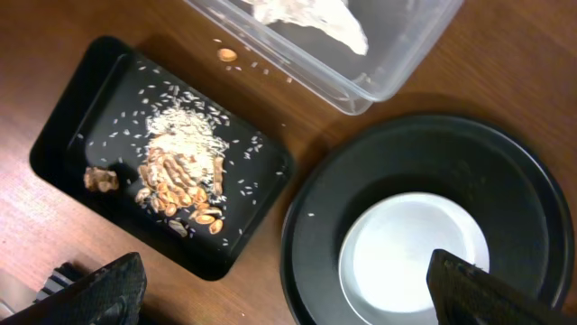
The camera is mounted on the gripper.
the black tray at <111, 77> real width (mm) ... 190
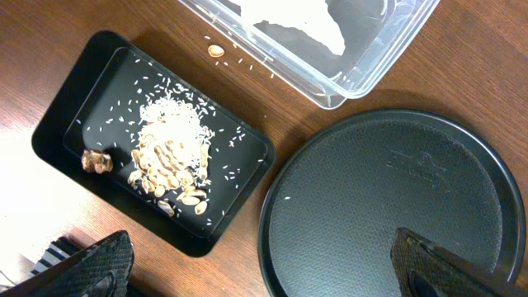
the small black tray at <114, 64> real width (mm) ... 191
